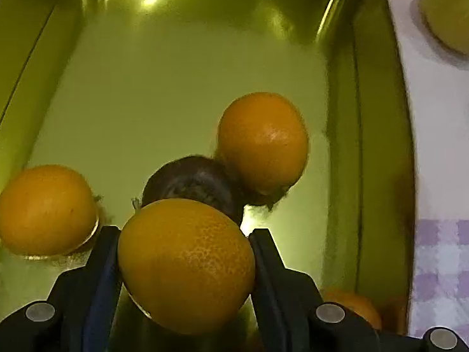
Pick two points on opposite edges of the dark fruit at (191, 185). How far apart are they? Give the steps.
True size ≈ 3.6 cm
Opposite edges: (150, 177), (245, 196)
Size in the image = √((245 - 150)² + (196 - 177)²) = 97 px
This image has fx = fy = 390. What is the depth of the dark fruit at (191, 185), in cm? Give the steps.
Distance = focal length × true size / size in the image = 390 × 3.6 / 97 = 14.5 cm
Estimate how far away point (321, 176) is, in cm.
16.9
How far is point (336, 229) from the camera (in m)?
0.158
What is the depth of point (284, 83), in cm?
19.1
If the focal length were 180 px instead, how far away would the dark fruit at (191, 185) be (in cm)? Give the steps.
Distance = focal length × true size / size in the image = 180 × 3.6 / 97 = 6.7 cm
